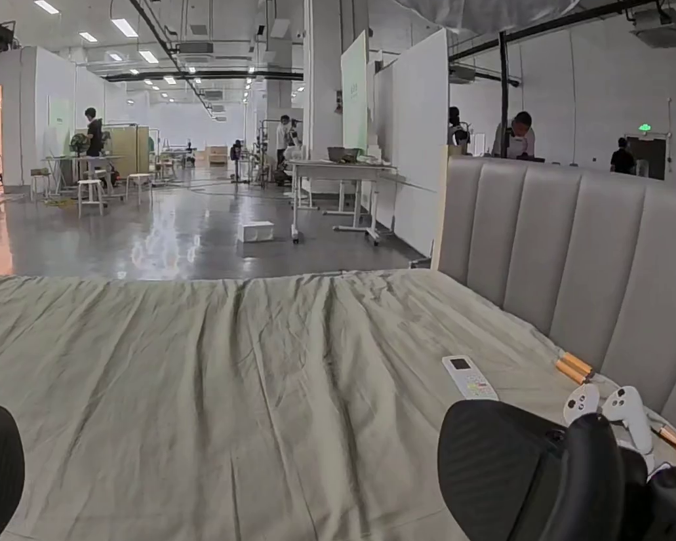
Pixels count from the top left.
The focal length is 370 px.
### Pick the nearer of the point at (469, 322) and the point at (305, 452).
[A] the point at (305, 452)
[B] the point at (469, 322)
[A]

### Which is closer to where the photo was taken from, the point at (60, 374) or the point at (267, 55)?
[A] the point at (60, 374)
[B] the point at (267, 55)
[A]

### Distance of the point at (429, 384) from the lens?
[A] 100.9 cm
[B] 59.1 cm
[B]

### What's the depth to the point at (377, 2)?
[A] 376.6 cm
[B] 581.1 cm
[B]

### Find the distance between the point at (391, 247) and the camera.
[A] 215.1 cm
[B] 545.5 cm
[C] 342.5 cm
[C]

